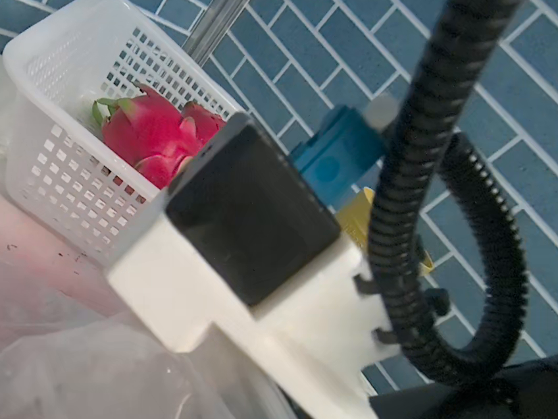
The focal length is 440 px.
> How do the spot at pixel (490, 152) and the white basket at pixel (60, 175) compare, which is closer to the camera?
the white basket at pixel (60, 175)
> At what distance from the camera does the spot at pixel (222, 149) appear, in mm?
approximately 92 millimetres
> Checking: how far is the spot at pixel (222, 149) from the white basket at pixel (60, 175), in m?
approximately 0.265 metres
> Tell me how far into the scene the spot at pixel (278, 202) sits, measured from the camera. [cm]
approximately 9.4 centimetres
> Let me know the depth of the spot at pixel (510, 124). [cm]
approximately 64.8 centimetres
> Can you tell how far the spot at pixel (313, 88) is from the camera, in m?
approximately 0.730 metres
